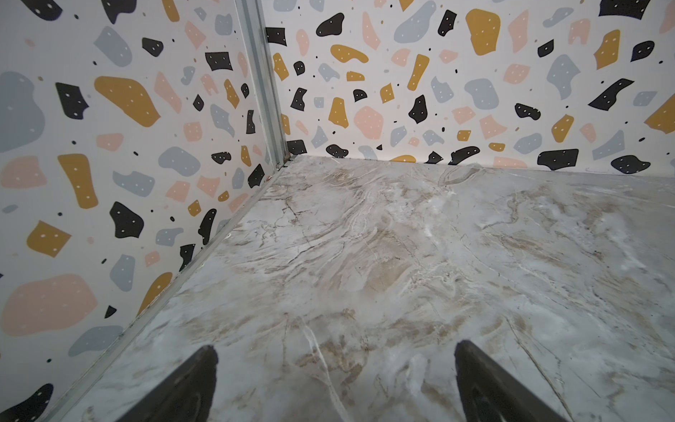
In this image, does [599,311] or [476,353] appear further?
[599,311]

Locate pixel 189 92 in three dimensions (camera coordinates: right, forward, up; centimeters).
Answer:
(-20.8, 33.9, 15.4)

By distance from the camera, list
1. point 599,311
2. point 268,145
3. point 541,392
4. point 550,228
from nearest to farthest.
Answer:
point 541,392
point 599,311
point 550,228
point 268,145

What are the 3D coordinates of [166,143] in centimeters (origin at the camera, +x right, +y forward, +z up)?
(-22.3, 31.2, 8.2)

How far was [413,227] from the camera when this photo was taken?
12.46 inches

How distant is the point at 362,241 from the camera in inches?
11.86

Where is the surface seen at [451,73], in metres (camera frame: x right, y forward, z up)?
(0.187, 0.409, 0.211)

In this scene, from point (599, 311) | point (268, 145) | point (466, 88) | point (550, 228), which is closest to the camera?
point (599, 311)

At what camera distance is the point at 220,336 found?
21.5cm

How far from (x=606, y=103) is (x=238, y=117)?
0.589 metres

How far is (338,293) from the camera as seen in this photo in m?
0.244

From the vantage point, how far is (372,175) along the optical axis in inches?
16.96

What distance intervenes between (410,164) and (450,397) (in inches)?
14.12

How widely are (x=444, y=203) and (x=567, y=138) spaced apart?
26.0cm

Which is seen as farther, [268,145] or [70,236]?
[268,145]

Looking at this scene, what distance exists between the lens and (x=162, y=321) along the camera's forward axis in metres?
0.230

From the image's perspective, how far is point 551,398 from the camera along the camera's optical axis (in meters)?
0.165

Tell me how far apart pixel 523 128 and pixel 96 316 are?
645 mm

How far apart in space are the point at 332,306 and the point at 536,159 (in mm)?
452

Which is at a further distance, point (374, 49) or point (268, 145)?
point (268, 145)

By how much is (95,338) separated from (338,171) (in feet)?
1.255

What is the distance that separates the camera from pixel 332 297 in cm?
24.0

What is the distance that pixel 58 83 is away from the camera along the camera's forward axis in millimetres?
215
